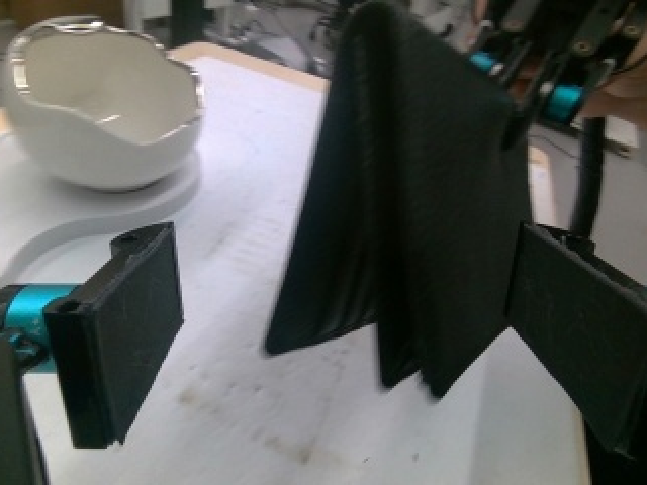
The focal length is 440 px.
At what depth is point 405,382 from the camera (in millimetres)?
269

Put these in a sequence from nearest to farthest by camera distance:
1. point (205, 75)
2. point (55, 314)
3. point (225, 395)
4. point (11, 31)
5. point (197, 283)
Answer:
point (55, 314) < point (225, 395) < point (197, 283) < point (205, 75) < point (11, 31)

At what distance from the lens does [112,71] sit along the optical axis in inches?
13.80

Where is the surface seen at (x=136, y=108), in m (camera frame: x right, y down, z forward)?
(-0.157, -0.113, 0.362)

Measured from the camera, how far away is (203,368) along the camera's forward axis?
24.6 cm

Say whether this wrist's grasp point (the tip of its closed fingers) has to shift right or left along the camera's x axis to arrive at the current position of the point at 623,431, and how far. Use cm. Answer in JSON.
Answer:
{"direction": "right", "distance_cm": 4.3}

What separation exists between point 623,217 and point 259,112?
7.027 ft

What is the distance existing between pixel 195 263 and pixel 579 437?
0.268 meters

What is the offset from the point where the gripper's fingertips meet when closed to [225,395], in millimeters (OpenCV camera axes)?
(-59, 76, 123)

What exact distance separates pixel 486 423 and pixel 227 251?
0.205 metres

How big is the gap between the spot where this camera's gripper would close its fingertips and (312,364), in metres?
0.165

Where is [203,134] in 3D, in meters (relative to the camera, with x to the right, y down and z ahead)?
(-0.127, -0.114, 0.456)

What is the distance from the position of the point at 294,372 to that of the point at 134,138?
9.62 inches

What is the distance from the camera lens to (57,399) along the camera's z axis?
216mm

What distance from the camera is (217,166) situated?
413mm

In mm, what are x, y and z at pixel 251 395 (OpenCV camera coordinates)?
(-40, 84, 241)

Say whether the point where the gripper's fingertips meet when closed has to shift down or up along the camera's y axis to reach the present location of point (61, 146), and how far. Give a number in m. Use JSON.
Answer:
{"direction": "up", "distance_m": 0.069}

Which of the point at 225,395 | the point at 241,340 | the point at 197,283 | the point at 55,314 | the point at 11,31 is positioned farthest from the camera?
the point at 11,31

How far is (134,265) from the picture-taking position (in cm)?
7.9

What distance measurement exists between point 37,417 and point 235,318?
0.381 ft

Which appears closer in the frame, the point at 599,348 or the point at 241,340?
the point at 599,348

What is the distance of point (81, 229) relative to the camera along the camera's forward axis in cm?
30.2

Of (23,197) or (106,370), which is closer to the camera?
(106,370)

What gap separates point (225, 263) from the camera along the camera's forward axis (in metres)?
0.315

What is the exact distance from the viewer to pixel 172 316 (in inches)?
3.76

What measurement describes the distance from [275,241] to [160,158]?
0.105 m

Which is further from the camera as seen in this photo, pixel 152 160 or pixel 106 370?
pixel 152 160
